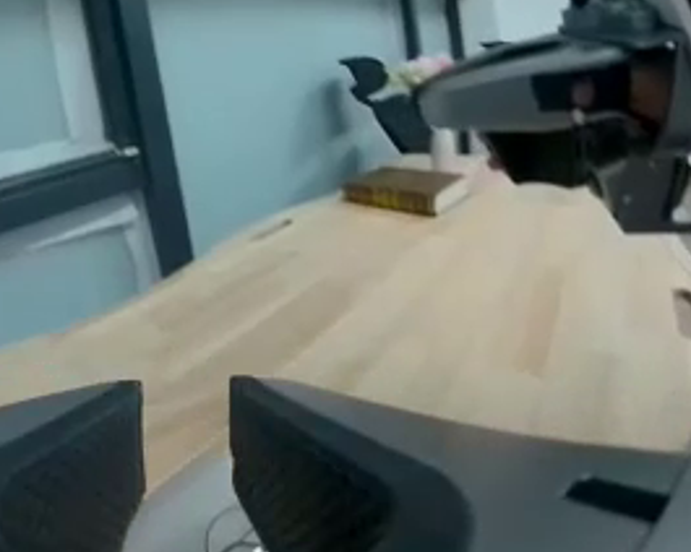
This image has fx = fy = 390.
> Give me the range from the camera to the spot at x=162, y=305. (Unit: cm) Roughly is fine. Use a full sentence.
The z-distance from the camera to the spot at x=162, y=305 is 52cm.
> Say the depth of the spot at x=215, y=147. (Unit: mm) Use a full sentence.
The camera sees the spot at x=215, y=147 at a depth of 1039mm.
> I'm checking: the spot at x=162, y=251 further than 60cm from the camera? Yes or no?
yes
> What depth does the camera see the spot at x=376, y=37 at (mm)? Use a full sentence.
Seen from the camera, the spot at x=376, y=37 lies at a depth of 1744mm.
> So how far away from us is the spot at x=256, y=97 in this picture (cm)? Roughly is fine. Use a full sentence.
Measured from the camera, the spot at x=256, y=97 is 114cm away.
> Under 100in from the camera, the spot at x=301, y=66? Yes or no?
yes
